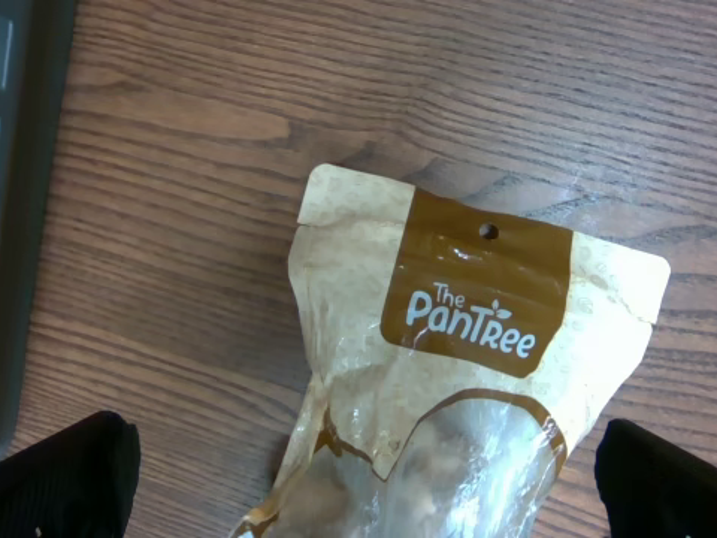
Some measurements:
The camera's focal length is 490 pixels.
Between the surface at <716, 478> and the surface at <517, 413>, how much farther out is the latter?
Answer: Around 130 mm.
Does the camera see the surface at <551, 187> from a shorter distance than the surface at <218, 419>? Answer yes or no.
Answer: Yes.
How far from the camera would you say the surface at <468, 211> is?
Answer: Around 200 mm.
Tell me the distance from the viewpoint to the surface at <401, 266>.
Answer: Around 187 mm.
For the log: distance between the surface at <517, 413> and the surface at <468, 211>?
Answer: Around 86 mm.
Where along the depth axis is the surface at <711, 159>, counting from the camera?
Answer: Around 196 mm.
